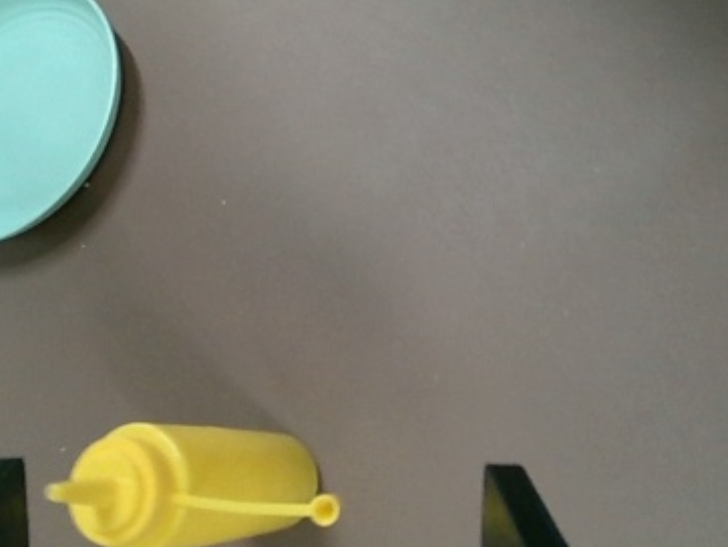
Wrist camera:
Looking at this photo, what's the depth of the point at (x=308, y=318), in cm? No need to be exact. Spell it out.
forty-three centimetres
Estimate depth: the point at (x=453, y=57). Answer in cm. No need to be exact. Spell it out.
forty-four centimetres
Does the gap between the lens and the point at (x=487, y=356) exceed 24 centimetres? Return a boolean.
true
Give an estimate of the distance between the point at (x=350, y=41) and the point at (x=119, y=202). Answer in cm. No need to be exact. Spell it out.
eighteen centimetres
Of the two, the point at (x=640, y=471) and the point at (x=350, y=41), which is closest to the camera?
the point at (x=640, y=471)
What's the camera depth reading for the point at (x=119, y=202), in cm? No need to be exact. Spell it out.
forty-nine centimetres
